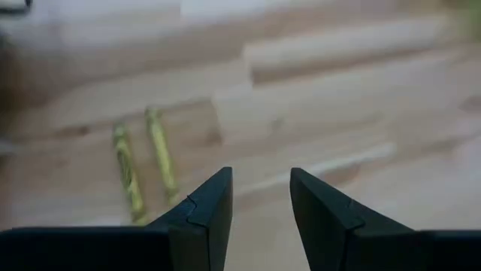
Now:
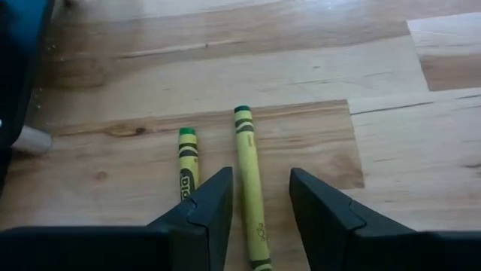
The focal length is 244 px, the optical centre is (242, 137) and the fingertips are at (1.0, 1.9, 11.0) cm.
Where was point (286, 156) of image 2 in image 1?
[180, 132]
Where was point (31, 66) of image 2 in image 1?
out of view
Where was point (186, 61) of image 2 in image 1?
[105, 81]
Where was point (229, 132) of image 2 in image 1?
[144, 124]
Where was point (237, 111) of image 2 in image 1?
[147, 110]
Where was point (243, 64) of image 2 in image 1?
[146, 80]
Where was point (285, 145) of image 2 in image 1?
[178, 126]
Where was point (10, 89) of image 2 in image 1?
out of view
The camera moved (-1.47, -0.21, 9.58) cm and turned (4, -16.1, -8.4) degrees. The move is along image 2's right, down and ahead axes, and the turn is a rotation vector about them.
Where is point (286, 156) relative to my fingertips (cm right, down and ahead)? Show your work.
In image 1: (180, 132)
Lens distortion: small
Corrected for the turn = (180, 132) rotated by (-4, 16.1, 8.4) degrees = (250, 145)
Disparity in x = 250 - 286 = -36 px
Pixels from centre = 250 - 242 = 8 px
Depth = (focal length * move right - pixels from centre * move ahead) / disparity = (244 * (-1.47) - 8 * 9.58) / (-36) = (-358.68 - 76.64) / (-36) = -435.32 / (-36) = 12.1 cm
Right of the camera = (x - centre x) * depth / focal length = (286 - 242) * 12.1 / 244 = 2.2 cm
Down from the camera = (y - centre y) * depth / focal length = (156 - 137) * 12.1 / 244 = 0.9 cm
From the fingertips = (right, down, depth) - fingertips = (2.2, 0.9, 12.1) - (1.0, 1.9, 11.0) = (1.2, -1.0, 1.1) cm
Between the fingers? maybe
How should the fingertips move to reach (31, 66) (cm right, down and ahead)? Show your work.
In image 1: out of view, so can't triangulate
Estimated depth: about 12.2 cm
Right of the camera: about -10.7 cm
Down from the camera: about -3.6 cm
From the fingertips = (right, down, depth) - fingertips = (-10.7, -3.6, 12.2) - (1.0, 1.9, 11.0) = (-11.7, -5.5, 1.2) cm
Between the fingers? no
